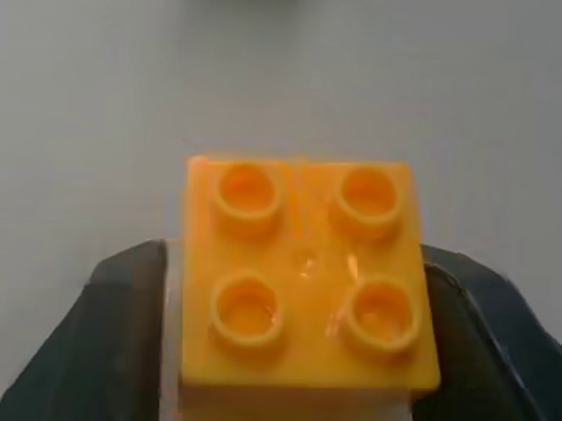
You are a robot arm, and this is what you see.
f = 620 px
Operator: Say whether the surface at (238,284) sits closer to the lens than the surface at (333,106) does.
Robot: Yes
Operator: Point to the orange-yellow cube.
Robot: (306,293)
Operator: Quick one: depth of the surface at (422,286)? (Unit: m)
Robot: 0.082 m
